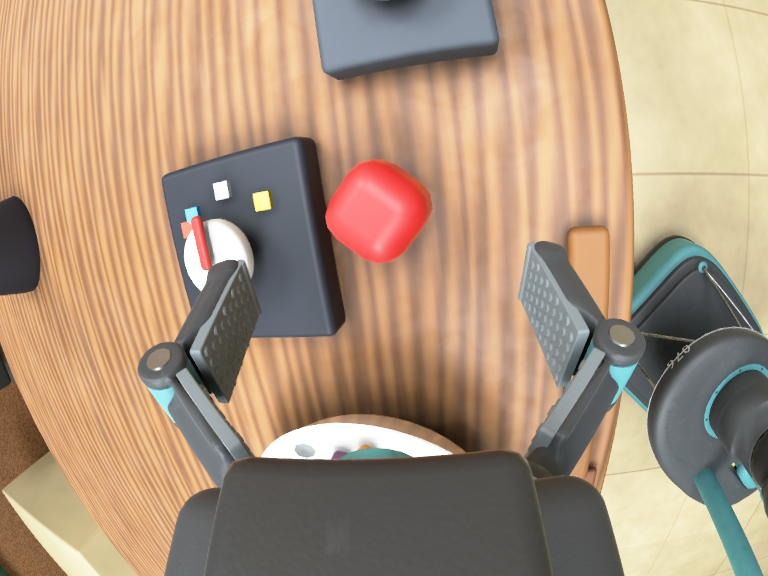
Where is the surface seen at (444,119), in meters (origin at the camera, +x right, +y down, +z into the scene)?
(0.039, -0.109, 0.236)

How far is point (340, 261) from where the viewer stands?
285mm

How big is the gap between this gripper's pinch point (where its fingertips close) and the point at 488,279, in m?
0.14

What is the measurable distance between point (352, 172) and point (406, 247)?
53 millimetres

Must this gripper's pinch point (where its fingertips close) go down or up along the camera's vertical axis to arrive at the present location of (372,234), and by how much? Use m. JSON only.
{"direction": "up", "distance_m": 0.026}

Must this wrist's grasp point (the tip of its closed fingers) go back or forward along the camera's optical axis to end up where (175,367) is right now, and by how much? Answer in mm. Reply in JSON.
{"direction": "back", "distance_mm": 46}

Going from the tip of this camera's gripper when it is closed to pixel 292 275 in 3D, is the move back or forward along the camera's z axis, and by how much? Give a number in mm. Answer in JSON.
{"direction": "forward", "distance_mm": 127}

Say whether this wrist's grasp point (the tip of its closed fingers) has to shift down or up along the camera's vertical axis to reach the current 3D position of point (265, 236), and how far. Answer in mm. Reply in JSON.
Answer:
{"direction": "up", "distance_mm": 31}

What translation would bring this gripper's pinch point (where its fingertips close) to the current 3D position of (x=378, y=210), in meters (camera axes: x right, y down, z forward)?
(-0.004, -0.038, 0.074)

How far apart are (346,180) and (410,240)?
5.0 centimetres

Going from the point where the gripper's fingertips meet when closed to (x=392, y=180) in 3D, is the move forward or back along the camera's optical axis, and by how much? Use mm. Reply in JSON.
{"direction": "forward", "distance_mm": 73}

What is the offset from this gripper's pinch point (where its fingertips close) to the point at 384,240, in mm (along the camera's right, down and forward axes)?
(-1, -22, 80)

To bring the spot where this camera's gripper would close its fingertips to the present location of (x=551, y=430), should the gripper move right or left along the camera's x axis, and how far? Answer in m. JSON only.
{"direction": "right", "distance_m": 0.033}

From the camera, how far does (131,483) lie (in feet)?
1.63

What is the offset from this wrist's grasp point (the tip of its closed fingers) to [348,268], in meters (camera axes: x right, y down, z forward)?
(-0.027, -0.010, 0.149)

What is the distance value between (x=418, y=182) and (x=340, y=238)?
0.188 feet

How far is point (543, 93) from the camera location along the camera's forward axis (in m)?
0.22

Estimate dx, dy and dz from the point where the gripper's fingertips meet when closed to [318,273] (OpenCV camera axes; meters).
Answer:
(-0.045, -0.006, 0.123)

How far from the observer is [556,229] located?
0.24m

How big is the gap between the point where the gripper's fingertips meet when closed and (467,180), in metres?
0.14
